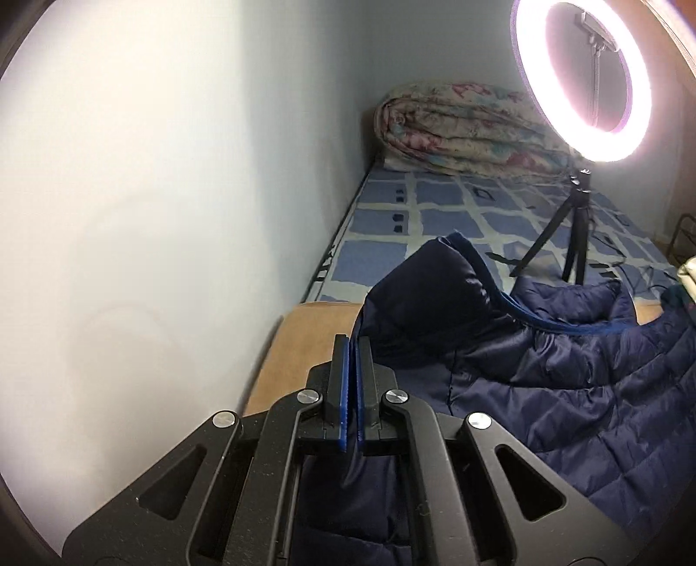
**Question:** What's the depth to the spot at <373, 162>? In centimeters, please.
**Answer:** I'd say 88.1 centimeters.

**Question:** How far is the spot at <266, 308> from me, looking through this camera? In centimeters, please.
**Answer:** The spot at <266, 308> sits about 29.6 centimeters away.

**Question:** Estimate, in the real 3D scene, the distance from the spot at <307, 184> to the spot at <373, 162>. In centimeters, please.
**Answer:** Roughly 57.7 centimeters in a straight line.

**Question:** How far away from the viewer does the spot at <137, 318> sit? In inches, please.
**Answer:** It's 5.0 inches away.

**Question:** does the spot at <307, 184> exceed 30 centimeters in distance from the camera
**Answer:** yes

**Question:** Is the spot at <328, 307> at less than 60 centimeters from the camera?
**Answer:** yes

